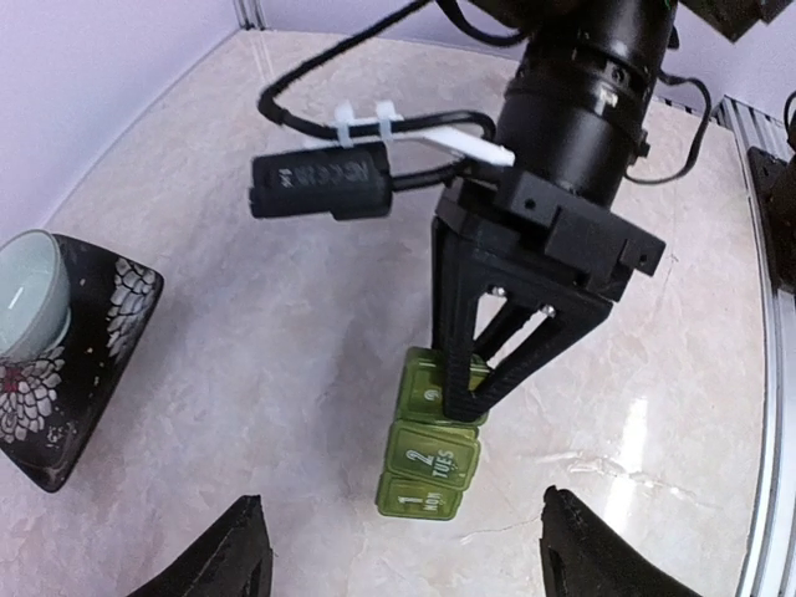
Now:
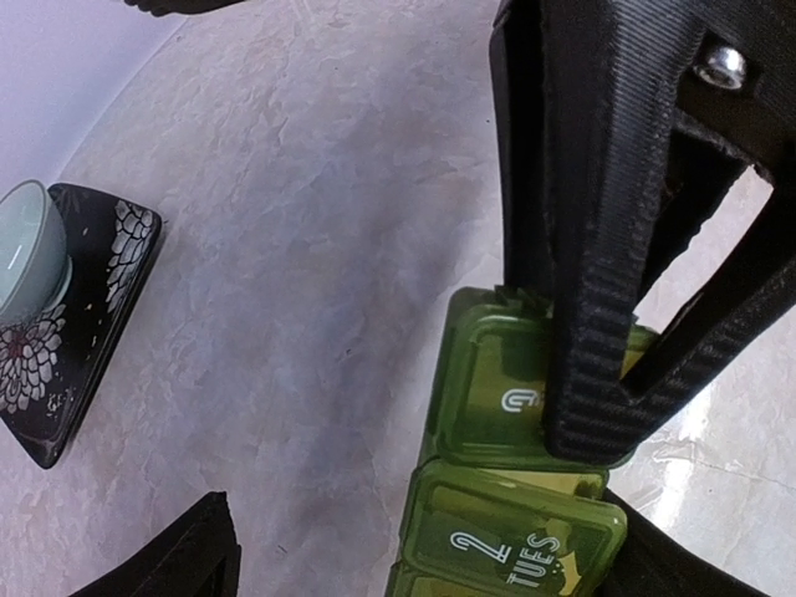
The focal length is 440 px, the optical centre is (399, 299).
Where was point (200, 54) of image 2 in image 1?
[185, 125]
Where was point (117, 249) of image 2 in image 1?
[117, 301]
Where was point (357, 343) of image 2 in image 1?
[333, 387]
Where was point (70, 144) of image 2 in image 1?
[57, 195]
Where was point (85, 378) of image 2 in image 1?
[89, 413]
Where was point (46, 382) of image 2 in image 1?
[45, 416]
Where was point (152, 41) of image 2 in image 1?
[137, 104]
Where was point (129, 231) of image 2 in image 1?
[130, 286]
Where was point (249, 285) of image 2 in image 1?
[240, 339]
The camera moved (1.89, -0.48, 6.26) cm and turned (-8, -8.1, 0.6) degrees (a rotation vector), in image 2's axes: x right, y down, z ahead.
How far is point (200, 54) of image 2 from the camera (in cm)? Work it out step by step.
Match in image 1: (185, 125)
Lens distortion: too large to triangulate
Depth by eye: about 37.5 cm
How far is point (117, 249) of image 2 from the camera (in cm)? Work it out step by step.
Match in image 1: (117, 301)
Lens distortion: too large to triangulate
Depth by eye: about 27.4 cm
